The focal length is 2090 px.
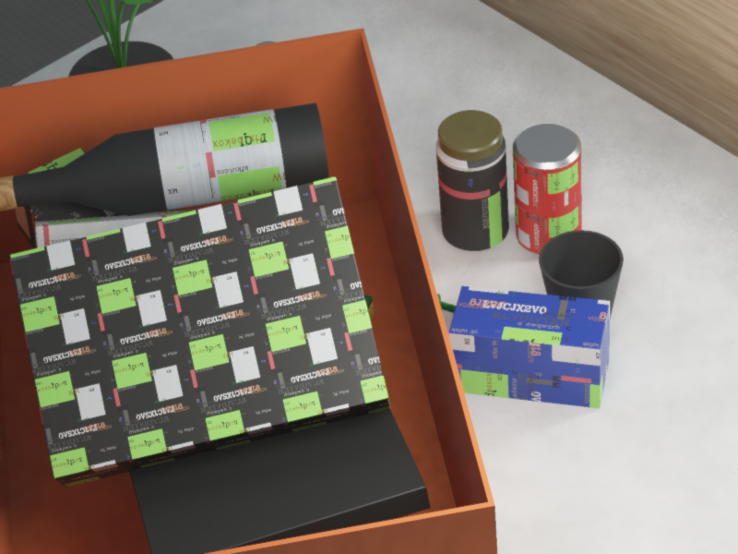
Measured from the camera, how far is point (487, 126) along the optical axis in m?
2.008

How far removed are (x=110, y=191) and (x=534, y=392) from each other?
16.87 inches

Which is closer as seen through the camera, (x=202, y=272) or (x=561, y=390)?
(x=202, y=272)

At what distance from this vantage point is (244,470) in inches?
67.78

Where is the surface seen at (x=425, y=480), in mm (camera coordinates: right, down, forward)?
(51, 182, 1872)

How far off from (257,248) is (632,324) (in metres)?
0.433

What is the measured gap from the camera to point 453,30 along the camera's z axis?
2339mm

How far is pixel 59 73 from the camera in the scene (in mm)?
2339

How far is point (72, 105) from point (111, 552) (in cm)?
43.7

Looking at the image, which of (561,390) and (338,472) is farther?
(561,390)

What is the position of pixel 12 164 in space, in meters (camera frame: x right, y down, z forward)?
(-0.346, -0.109, 2.033)

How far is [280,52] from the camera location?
78.50 inches

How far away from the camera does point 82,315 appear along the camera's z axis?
1.734 metres

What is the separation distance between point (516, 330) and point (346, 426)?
22.2 centimetres

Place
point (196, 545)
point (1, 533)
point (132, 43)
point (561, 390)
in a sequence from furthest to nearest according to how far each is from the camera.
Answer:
point (132, 43) > point (561, 390) > point (1, 533) > point (196, 545)

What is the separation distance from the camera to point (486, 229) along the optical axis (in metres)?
2.056

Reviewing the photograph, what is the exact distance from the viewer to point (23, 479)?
1910 millimetres
